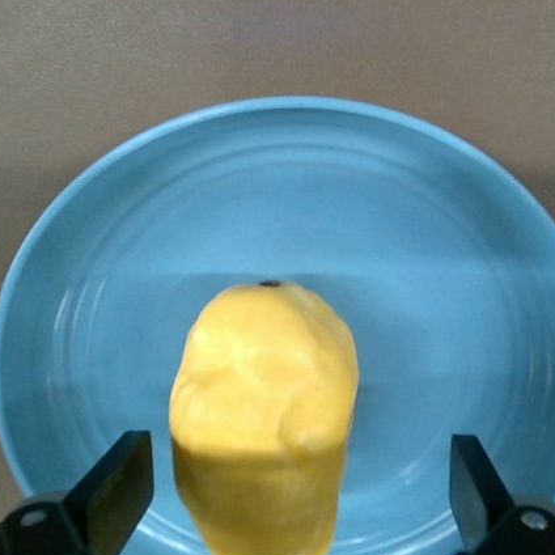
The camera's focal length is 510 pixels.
Query: Quick one: in the hand's frame, is the light-blue plate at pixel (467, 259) up or down from the tool line, and how far? Round it.
Result: Nudge it 6 cm up.
Query: if the hand moves 3 cm straight ahead, does it still fall short of the light-blue plate
Result: no
Query: sideways + vertical offset from gripper axis to the yellow potato
Round it.
Result: 1 cm left and 3 cm up to line up with the yellow potato.
Query: Where's the light-blue plate relative to the claw, left or right?
Result: Going by the photo, right.
